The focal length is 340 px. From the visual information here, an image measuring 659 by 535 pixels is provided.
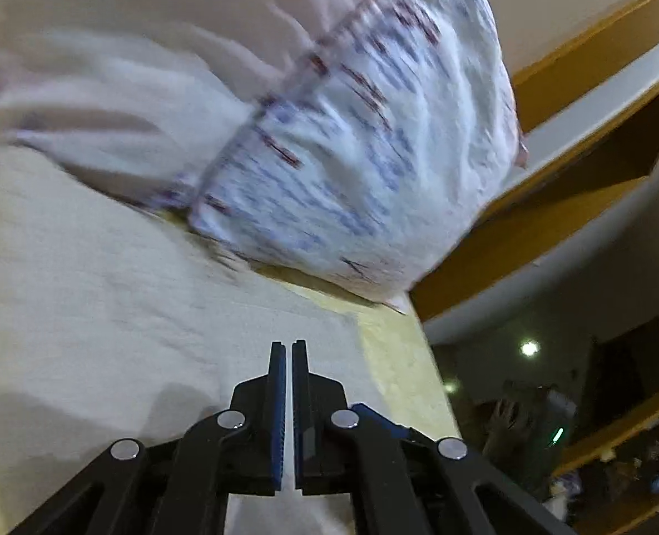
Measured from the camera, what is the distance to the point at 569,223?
4.876 ft

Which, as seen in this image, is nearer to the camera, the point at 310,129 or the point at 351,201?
the point at 310,129

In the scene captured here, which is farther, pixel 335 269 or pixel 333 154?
pixel 335 269

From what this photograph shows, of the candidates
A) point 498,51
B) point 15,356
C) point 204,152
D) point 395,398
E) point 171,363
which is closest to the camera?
point 15,356

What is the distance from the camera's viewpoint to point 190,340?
21.6cm

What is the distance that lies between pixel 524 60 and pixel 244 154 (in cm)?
46.5

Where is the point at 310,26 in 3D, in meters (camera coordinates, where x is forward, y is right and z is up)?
(0.195, -0.008, 0.167)

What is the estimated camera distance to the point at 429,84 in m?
0.278

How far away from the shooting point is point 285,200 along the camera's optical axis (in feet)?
0.898

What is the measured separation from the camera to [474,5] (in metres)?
0.249

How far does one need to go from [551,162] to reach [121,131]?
921mm

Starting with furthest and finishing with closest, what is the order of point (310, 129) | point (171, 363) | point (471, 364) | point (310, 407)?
point (471, 364)
point (310, 129)
point (171, 363)
point (310, 407)

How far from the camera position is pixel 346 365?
36.3cm

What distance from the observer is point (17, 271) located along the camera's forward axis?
0.413 feet

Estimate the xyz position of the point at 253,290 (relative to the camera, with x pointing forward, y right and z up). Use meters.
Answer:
(0.298, -0.067, -0.020)

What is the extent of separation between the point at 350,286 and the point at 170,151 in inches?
11.25

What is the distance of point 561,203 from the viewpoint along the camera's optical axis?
1529 mm

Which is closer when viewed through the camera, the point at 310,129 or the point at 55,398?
the point at 55,398

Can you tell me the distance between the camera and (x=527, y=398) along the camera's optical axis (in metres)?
0.188

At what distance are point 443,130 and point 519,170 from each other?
53.8 centimetres

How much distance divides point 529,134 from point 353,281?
0.551m

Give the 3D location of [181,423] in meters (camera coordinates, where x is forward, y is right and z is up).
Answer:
(0.177, -0.087, -0.095)

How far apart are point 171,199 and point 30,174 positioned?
114 mm
